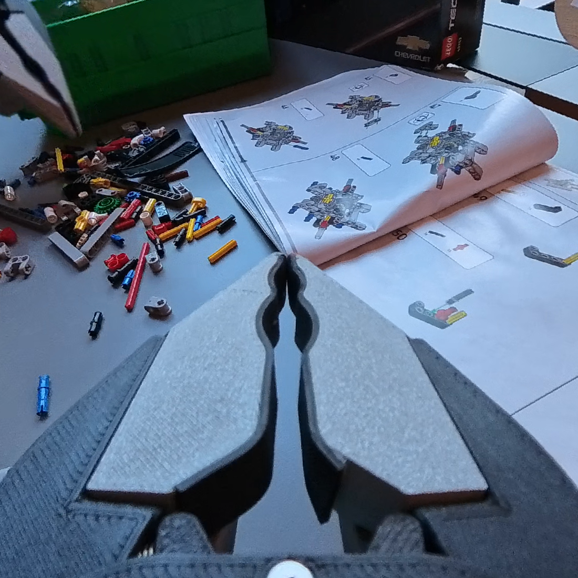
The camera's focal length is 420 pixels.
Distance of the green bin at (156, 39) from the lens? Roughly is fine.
0.44 meters
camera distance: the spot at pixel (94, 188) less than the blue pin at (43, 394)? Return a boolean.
false
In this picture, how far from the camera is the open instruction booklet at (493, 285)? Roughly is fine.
0.22 meters
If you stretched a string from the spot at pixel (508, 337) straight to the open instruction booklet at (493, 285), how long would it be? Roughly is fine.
0.03 meters
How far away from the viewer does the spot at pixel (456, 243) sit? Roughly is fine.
0.25 meters
